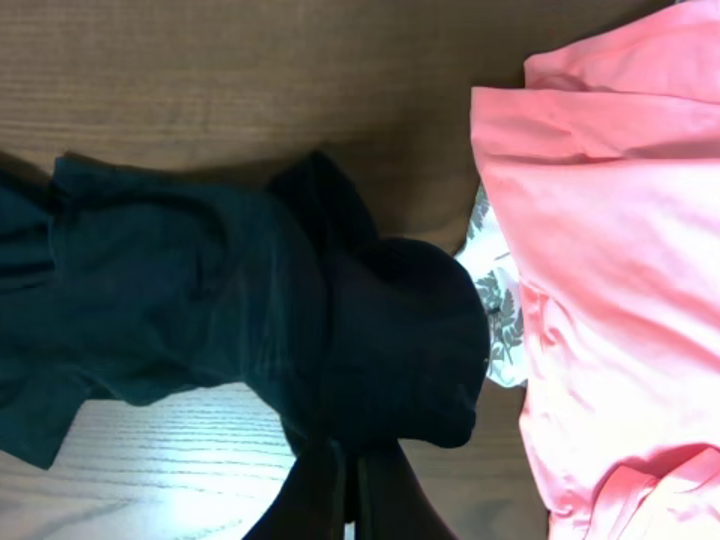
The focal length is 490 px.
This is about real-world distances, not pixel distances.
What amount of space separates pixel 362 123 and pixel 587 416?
255 mm

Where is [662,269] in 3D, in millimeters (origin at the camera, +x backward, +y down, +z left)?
(-315, -1, -195)

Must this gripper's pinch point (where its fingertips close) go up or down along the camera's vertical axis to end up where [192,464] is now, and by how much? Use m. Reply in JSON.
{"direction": "down", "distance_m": 0.105}

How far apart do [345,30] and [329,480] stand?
335 millimetres

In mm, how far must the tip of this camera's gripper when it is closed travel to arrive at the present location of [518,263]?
255

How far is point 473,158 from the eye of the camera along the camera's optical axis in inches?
13.56

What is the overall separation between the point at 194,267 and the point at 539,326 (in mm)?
231

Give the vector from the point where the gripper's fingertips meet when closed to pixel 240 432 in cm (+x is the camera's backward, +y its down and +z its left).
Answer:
(-25.1, 8.2, 8.3)

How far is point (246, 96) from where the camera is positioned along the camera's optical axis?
13.30 inches

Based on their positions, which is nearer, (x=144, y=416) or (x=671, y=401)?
(x=671, y=401)

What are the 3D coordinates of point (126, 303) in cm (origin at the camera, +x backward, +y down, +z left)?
(-31.8, 2.2, 15.4)

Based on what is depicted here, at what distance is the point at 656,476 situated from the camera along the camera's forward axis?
0.334 metres

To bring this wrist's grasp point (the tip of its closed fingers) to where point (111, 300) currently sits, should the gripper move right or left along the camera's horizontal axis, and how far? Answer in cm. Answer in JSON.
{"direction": "left", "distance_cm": 16.3}

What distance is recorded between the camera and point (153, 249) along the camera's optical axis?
1.042ft

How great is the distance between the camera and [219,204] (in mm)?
322

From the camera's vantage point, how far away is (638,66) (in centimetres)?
32.2

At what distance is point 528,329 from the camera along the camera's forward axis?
32.8 centimetres

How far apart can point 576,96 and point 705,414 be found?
0.222 meters

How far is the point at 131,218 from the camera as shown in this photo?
12.70 inches

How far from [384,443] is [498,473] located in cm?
31.4

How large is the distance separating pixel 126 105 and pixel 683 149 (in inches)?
14.76

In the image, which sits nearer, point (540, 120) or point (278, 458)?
point (540, 120)

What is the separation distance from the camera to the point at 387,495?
6.3 centimetres

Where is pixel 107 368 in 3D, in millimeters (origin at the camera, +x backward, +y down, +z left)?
(-324, 66, 171)

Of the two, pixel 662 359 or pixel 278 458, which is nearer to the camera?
pixel 662 359
